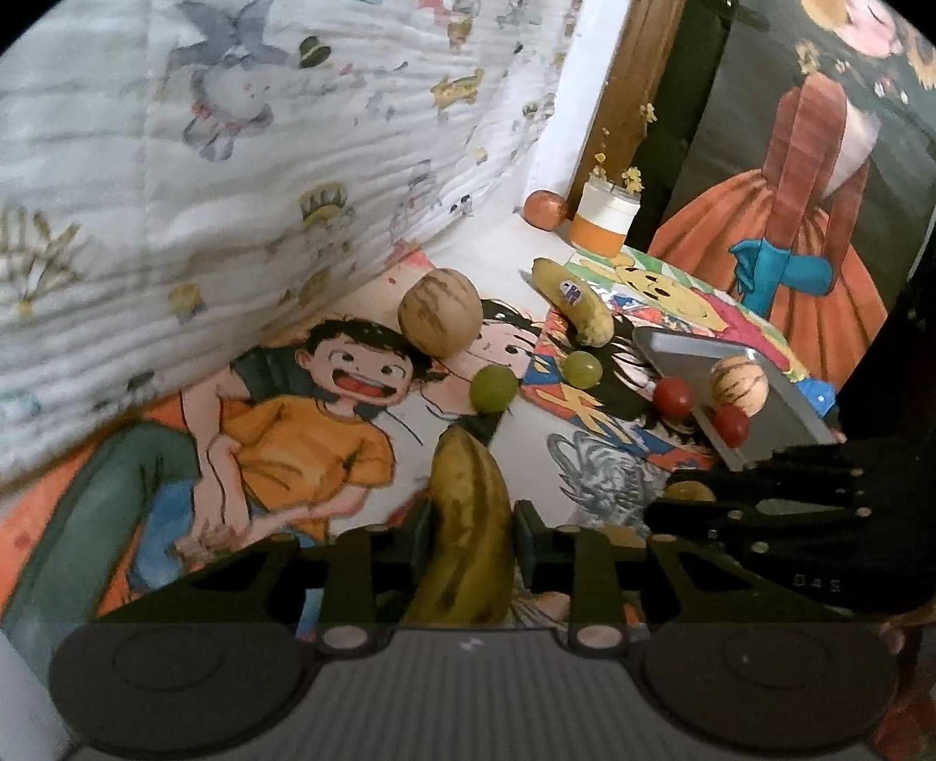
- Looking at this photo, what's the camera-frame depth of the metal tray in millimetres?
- 337 millimeters
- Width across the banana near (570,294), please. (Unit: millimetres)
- 33 millimeters
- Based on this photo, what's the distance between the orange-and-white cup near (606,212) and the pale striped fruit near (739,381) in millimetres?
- 344 millimeters
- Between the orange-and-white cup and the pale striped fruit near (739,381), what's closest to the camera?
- the pale striped fruit
